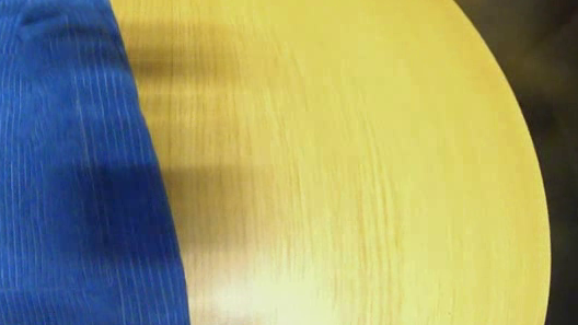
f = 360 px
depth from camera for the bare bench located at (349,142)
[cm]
~19.4cm.
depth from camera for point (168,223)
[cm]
~13.9cm.
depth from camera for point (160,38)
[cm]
~17.8cm.
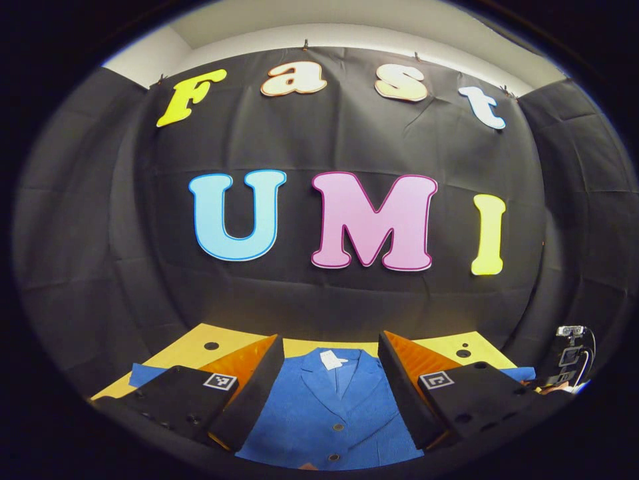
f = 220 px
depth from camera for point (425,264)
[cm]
~55.8cm.
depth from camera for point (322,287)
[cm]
~61.7cm.
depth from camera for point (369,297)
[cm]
~60.7cm.
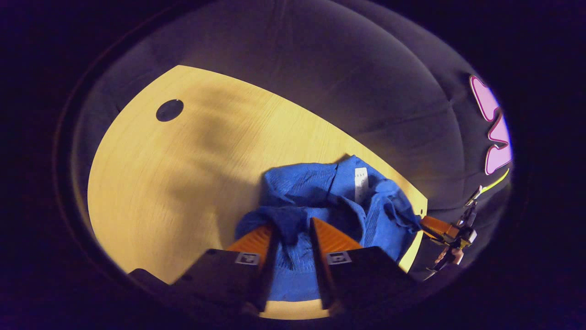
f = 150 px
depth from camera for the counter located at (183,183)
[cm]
~16.8cm.
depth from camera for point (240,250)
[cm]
~7.8cm.
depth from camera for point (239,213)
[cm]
~18.8cm.
